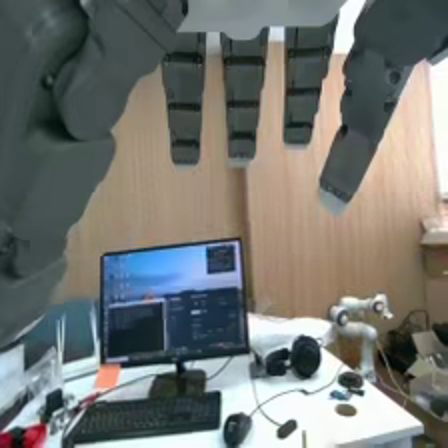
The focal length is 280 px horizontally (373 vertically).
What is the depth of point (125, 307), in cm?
101.3
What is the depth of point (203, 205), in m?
2.773
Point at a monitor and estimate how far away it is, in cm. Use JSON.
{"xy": [175, 301], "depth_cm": 101.5}
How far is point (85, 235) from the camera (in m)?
2.634
